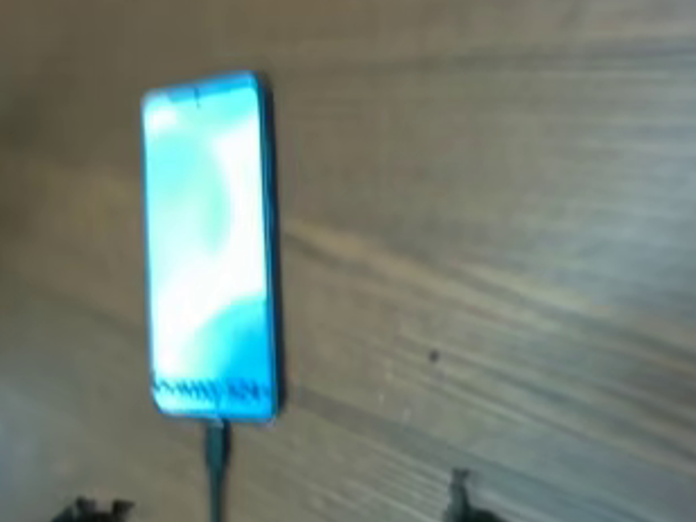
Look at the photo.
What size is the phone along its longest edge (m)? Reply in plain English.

0.163 m end to end.

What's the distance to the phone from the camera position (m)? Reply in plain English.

Looks like 0.357 m.

